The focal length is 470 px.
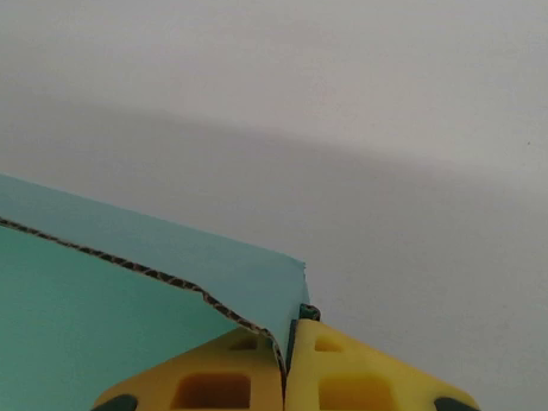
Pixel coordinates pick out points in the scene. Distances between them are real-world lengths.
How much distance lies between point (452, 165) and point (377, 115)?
4.7 cm

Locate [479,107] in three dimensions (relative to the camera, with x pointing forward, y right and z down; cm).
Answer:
(23.2, 10.6, -5.0)

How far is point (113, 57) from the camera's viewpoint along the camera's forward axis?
11.54 inches

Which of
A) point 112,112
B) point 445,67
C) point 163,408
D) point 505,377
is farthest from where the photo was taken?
point 112,112

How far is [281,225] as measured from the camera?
224mm

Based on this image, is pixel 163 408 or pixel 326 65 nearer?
pixel 163 408

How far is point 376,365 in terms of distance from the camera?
0.075 metres

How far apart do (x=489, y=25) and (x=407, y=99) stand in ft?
0.228

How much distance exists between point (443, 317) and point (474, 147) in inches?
3.35

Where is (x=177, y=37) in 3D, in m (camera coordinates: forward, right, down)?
(0.291, -0.061, -0.107)

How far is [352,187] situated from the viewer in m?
0.226

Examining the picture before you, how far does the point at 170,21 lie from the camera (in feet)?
0.979

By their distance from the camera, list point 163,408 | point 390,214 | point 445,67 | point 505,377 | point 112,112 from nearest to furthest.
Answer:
point 163,408 → point 505,377 → point 390,214 → point 445,67 → point 112,112

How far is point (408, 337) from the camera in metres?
0.193

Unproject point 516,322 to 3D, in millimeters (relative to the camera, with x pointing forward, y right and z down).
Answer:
(188, 99, 47)

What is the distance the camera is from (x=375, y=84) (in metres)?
0.249

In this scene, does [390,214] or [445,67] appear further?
[445,67]

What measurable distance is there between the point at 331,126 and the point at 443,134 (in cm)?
5.7

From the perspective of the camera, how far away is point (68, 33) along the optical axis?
310 mm

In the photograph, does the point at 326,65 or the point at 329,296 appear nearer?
the point at 329,296

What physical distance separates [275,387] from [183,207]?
6.98 inches

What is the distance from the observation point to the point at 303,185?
231 mm

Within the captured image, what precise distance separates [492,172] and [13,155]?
0.862 ft
